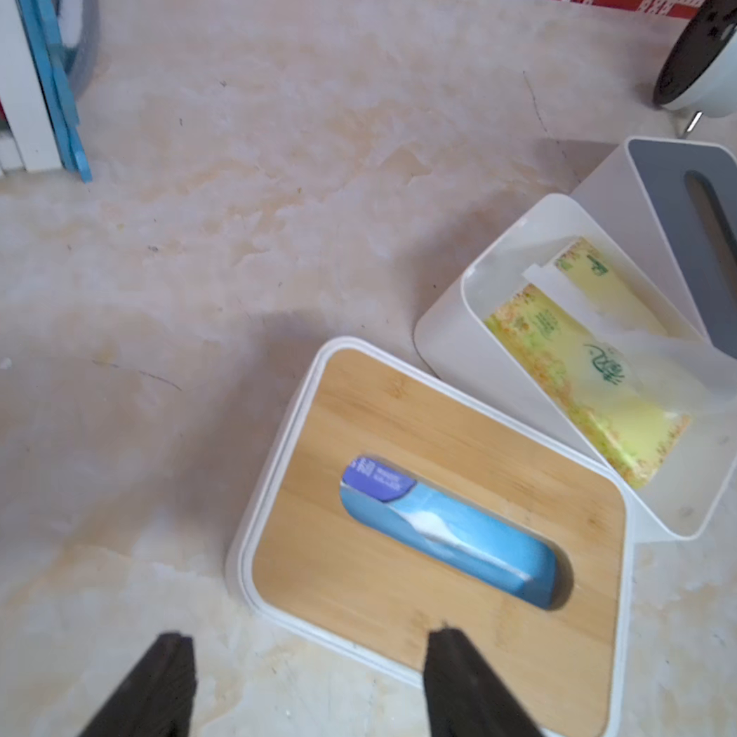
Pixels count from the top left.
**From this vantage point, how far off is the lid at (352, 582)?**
About 0.195 metres.

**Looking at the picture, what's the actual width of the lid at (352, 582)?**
About 0.119 metres.

